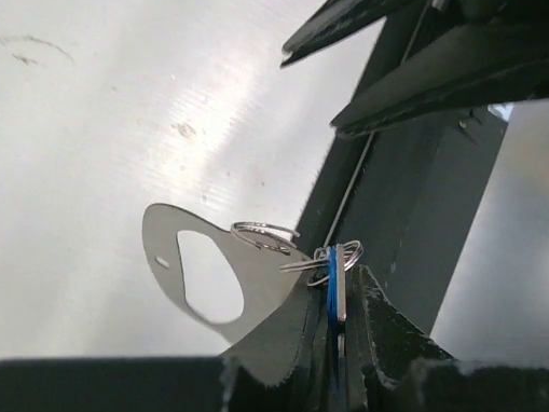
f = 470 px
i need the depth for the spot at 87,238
It's 0.368 m away.

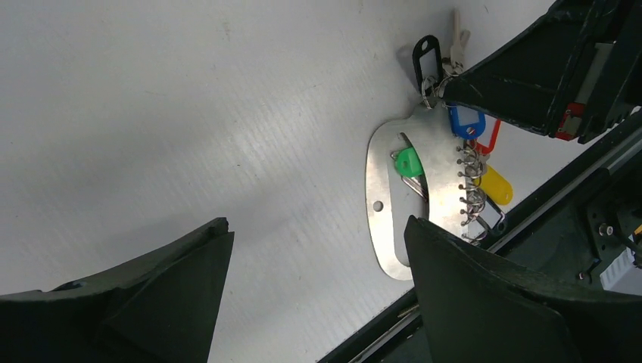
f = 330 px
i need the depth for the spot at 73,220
It's 0.176 m away.

